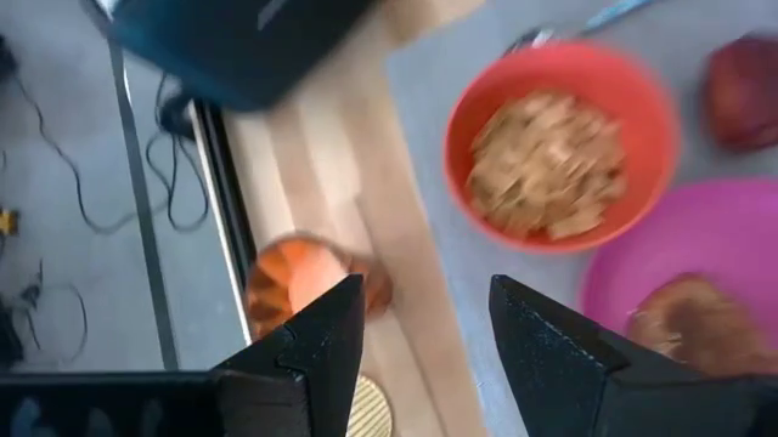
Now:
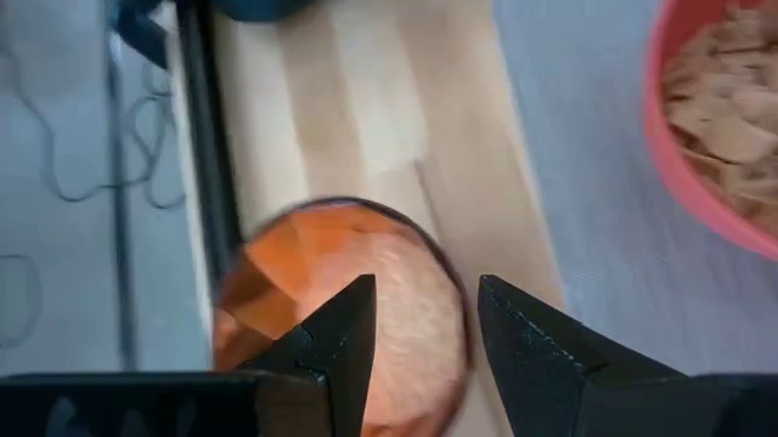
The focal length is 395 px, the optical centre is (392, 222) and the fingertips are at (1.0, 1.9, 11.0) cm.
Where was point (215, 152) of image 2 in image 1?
[232, 201]
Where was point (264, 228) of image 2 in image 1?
[266, 250]
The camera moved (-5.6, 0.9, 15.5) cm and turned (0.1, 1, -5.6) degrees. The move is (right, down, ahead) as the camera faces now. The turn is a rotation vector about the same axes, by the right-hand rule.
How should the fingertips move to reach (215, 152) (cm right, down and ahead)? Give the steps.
Match in image 1: (232, 201)
Lens distortion: small
With the camera's turn undone = (232, 201) rotated by (-0.1, -1, 5.6) degrees = (227, 186)
Shift in y = 186 - 152 = 34 px
Pixels from centre = 186 - 222 = -36 px
Depth = (focal length * move down - pixels from centre * move ahead) / shift = (395 * 0.9 - (-36) * 15.5) / 34 = (355.5 - (-558)) / 34 = 913.5 / 34 = 26.9 cm
Right of the camera = (x - centre x) * depth / focal length = (215 - 392) * 26.9 / 395 = -12.1 cm
Down from the camera = (y - centre y) * depth / focal length = (152 - 222) * 26.9 / 395 = -4.8 cm
Offset = (right, down, depth) - fingertips = (-12.1, -4.8, 26.9) - (1.0, 1.9, 11.0) = (-13.1, -6.7, 15.9) cm
Is that point where the fingertips would close? no
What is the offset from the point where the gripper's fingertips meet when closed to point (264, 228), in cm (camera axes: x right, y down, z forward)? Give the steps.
Match in image 1: (266, 250)
Lens distortion: small, but the shift is too small to rely on once the turn is undone
Depth by eye ≈ 13.7 cm
Right of the camera = (x - centre x) * depth / focal length = (264 - 392) * 13.7 / 395 = -4.4 cm
Down from the camera = (y - centre y) * depth / focal length = (228 - 222) * 13.7 / 395 = 0.2 cm
Offset = (right, down, depth) - fingertips = (-4.4, 0.2, 13.7) - (1.0, 1.9, 11.0) = (-5.4, -1.7, 2.7) cm
Is that point where the fingertips would close? no
